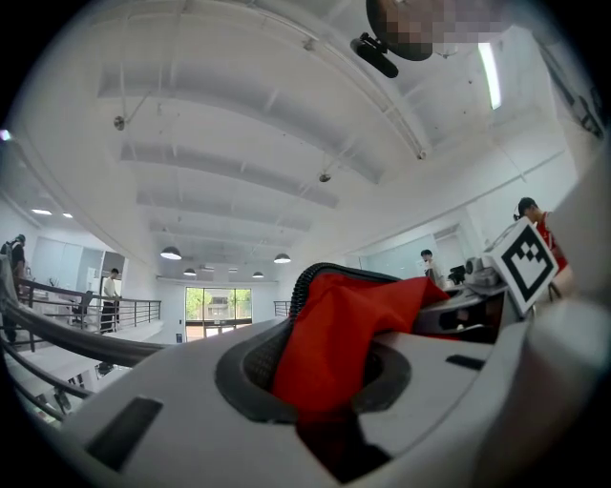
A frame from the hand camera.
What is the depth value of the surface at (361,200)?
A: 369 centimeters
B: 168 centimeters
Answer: A
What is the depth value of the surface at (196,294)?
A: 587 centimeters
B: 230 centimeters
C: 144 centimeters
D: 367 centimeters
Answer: A
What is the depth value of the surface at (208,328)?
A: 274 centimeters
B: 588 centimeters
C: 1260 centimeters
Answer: B
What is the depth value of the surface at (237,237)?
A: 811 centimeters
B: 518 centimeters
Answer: B
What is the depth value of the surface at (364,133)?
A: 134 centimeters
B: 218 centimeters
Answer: B
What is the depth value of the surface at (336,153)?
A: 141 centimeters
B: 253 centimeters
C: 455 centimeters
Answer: B
